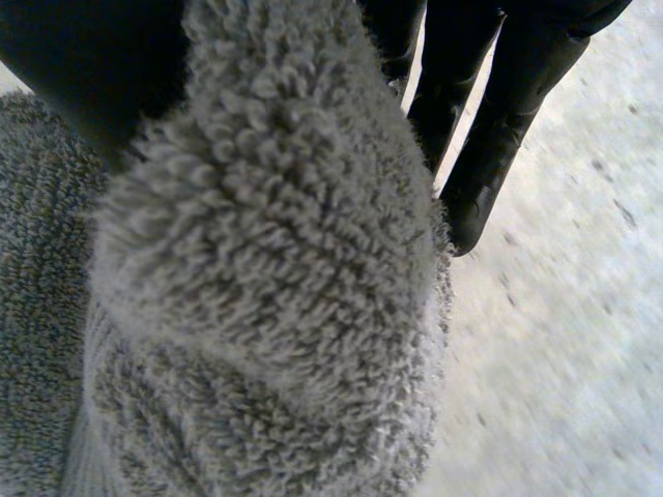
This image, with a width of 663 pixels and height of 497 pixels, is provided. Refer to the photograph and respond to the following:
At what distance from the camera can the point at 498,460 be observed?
1.386ft

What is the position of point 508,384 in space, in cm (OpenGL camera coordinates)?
(20.0, -15.5, -45.0)

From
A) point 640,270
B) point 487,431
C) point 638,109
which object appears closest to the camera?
point 487,431

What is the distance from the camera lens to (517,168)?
555mm

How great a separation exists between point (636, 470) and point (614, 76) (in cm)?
55.4

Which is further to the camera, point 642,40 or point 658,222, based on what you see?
point 642,40

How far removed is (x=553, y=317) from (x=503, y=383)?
10.5 cm

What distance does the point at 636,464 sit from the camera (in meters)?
0.430

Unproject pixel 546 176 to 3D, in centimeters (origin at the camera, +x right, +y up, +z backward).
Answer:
(29.8, 9.4, -55.4)

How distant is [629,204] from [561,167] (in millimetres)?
101

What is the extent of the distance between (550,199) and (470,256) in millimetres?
148

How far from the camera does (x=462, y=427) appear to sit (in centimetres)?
43.1

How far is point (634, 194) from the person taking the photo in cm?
55.4

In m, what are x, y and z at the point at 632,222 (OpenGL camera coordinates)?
(0.405, 0.031, -0.538)

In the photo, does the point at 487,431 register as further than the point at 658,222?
No

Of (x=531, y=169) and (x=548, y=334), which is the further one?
(x=531, y=169)

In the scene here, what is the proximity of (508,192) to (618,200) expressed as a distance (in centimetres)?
15.6

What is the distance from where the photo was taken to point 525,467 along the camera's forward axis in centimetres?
42.1

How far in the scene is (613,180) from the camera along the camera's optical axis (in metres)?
0.560

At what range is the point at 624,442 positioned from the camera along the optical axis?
437 mm

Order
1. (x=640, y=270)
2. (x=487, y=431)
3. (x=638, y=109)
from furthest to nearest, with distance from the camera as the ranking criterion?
(x=638, y=109)
(x=640, y=270)
(x=487, y=431)

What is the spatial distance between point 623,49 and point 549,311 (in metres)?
0.477

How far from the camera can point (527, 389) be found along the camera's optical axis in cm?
45.0
